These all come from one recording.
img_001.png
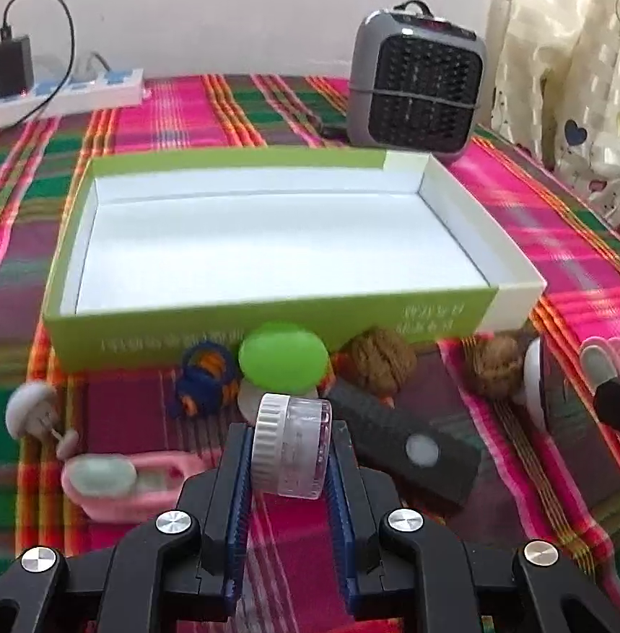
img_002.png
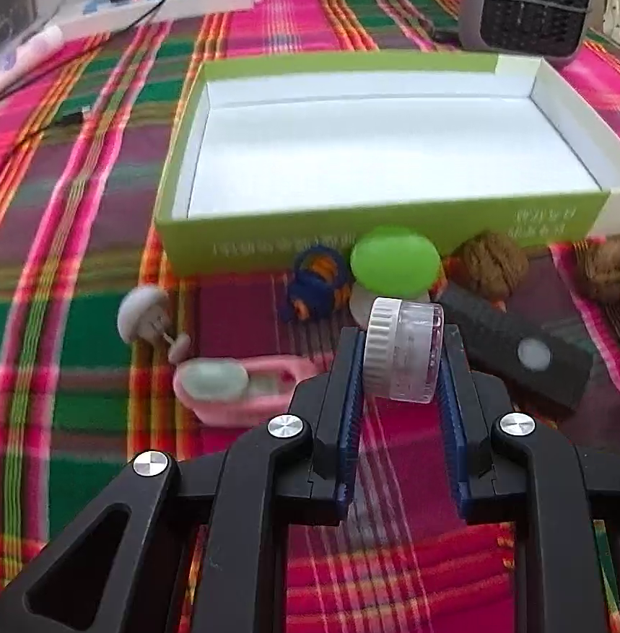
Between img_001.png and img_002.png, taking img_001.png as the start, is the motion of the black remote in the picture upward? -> yes
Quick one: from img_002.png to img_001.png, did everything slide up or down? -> down
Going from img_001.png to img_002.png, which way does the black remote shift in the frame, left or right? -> right
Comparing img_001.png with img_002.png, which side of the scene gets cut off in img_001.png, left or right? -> left
